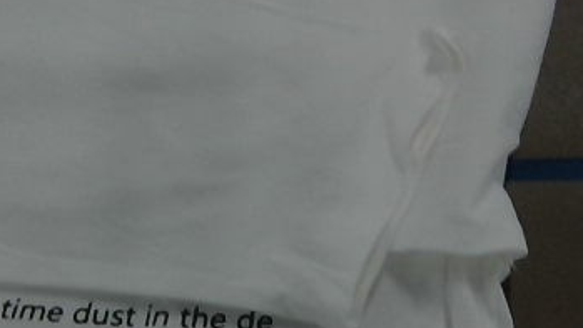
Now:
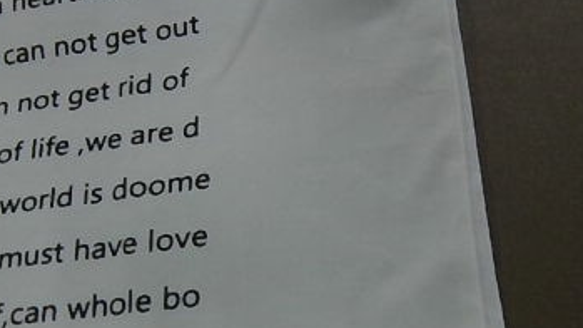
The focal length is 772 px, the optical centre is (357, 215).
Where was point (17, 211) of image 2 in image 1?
out of view
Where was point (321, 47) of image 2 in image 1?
out of view
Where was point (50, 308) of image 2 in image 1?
out of view
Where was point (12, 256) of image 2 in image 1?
out of view
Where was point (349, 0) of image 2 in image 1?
out of view
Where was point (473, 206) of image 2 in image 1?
out of view
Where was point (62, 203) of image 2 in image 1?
out of view
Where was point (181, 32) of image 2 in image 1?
out of view
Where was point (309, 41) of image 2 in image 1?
out of view
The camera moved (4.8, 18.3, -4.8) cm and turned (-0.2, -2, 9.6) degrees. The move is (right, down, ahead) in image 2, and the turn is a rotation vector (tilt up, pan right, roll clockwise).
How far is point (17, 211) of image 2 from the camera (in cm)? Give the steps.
Same point in image 1: out of view, so can't triangulate
Estimated depth ≈ 30.0 cm
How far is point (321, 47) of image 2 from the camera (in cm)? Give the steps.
Same point in image 1: out of view, so can't triangulate
Estimated depth ≈ 30.2 cm
